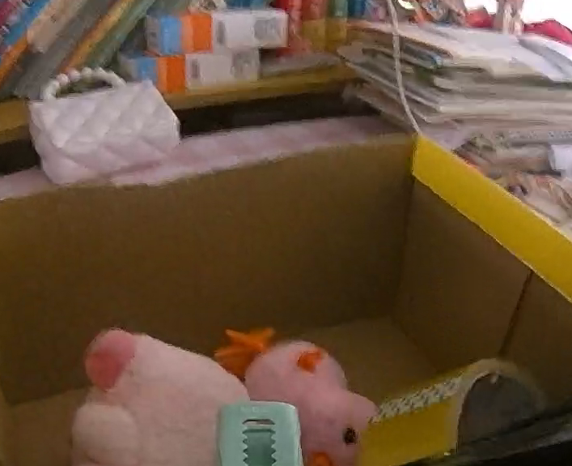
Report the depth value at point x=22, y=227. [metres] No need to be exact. around 0.24 metres
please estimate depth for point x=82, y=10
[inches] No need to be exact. around 23 inches
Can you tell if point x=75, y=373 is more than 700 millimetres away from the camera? no
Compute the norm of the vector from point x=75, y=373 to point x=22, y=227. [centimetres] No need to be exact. around 9 centimetres
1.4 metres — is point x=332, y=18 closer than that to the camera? yes
